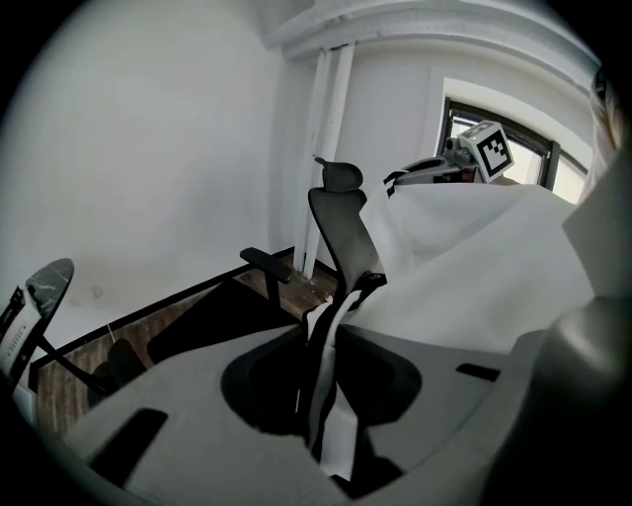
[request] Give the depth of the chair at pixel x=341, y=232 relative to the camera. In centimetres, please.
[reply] 69.1cm.
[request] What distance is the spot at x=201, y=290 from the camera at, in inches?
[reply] 43.9in.
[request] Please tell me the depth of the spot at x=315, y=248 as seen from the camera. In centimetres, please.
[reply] 133.5cm.
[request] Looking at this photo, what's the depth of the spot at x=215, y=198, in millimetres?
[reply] 948mm.
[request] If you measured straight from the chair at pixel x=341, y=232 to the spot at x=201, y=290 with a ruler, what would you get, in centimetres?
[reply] 128.5cm.
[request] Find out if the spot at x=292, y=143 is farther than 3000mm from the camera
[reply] No.
